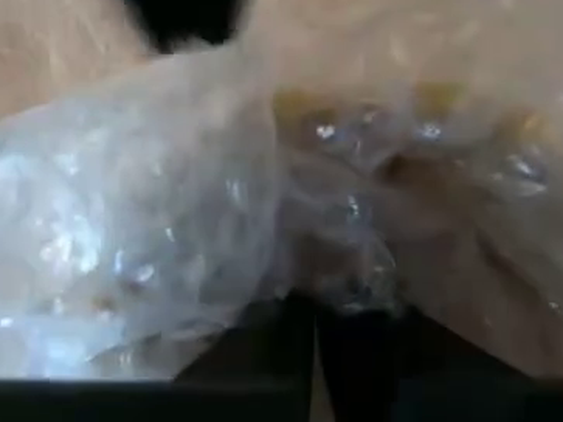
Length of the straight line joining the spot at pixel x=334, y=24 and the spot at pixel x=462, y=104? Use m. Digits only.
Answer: 0.040
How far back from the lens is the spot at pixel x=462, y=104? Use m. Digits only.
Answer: 0.124
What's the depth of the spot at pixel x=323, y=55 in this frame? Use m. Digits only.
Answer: 0.131
